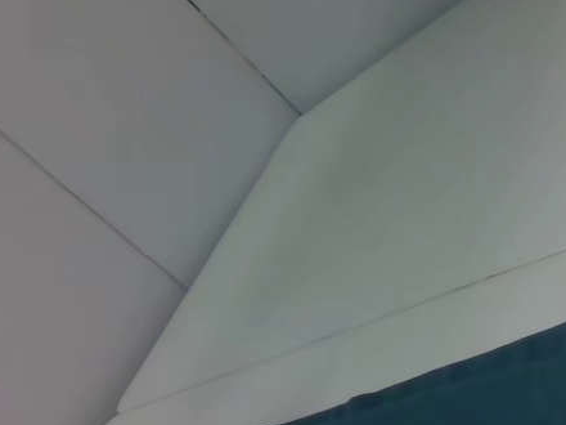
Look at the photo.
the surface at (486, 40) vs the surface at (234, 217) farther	the surface at (234, 217)
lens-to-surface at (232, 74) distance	123.0 centimeters
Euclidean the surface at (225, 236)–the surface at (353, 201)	34.8 centimeters
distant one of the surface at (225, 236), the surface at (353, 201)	the surface at (225, 236)
